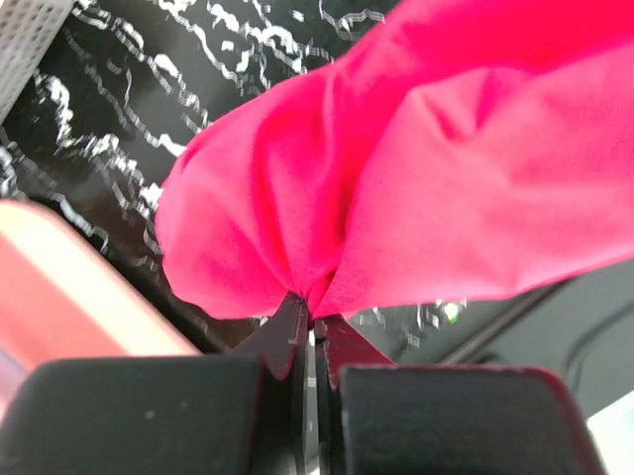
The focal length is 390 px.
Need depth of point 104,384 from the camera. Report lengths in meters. 0.032 m
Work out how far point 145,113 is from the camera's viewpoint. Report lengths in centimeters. 37.7 cm
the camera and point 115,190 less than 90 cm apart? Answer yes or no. yes
